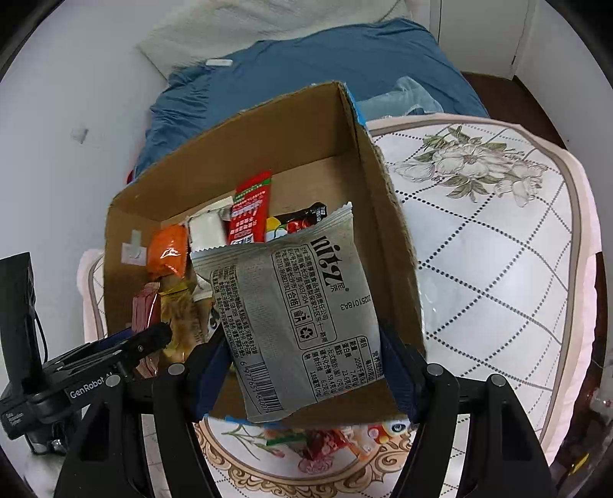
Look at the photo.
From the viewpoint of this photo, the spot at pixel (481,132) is 0.21 m away.
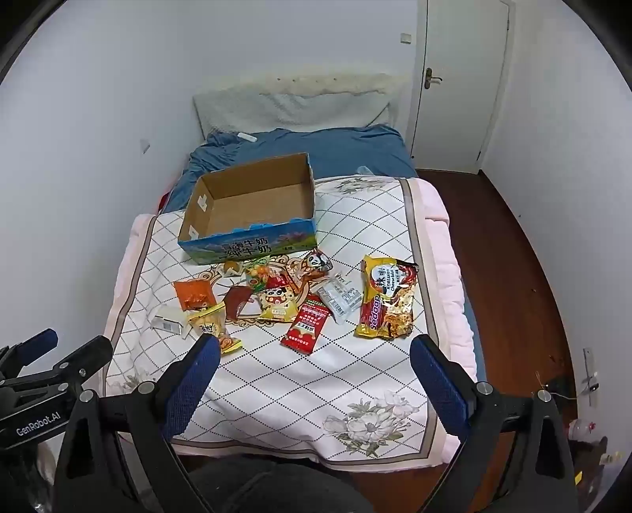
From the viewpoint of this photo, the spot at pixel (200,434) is 0.43 m away.
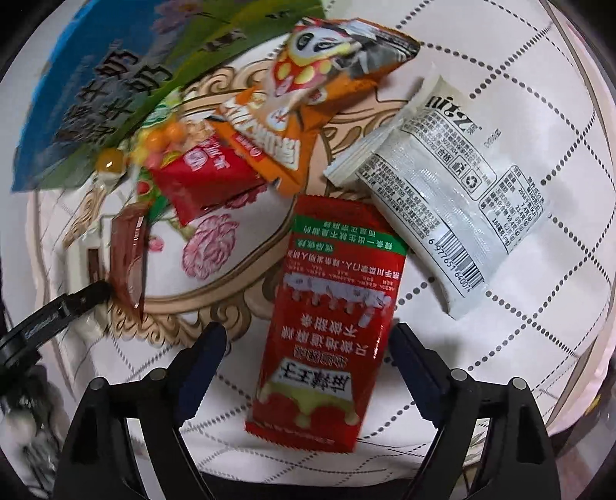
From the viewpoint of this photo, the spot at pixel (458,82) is 0.07 m away.
